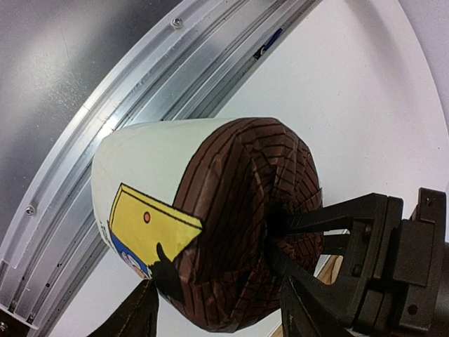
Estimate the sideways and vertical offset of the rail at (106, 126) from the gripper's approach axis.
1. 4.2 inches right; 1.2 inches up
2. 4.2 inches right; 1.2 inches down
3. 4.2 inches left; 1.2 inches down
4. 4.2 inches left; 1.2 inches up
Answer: 4
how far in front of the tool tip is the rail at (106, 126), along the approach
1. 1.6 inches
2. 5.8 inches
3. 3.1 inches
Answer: 2
